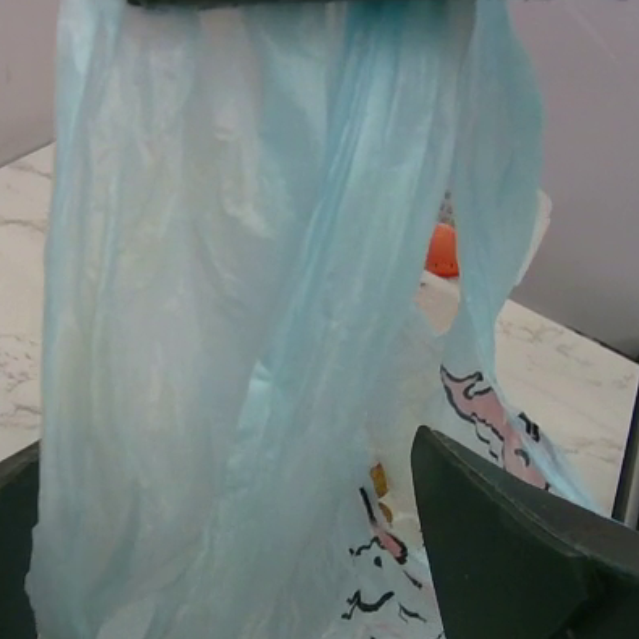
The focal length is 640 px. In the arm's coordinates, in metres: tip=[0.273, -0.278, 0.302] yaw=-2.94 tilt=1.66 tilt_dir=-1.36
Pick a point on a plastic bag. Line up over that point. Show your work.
Plastic bag: pixel (246, 368)
Where the gripper would land: (240, 448)
Gap right in the picture ~ -0.006 m
Gap up in the picture ~ -0.022 m, ignoring height (the point only appears above the landing spot because of the viewpoint)
Picture right, in the arm's axes = (cos(yaw), sin(yaw)) = (cos(-2.94), sin(-2.94)) = (-0.980, -0.200)
Picture up, in the arm's axes = (-sin(yaw), cos(yaw)) = (0.200, -0.980)
Move = gap right * picture right + gap up * picture up = -0.006 * (-0.980, -0.200) + (-0.022) * (0.200, -0.980) = (0.001, 0.023) m
Goal = tip + move = (0.273, -0.278) + (0.001, 0.023) = (0.274, -0.255) m
Distance to move = sqrt(0.001**2 + 0.023**2) = 0.023 m
Lined up before the move (within 0.02 m)? 0.023 >= 0.02, so no
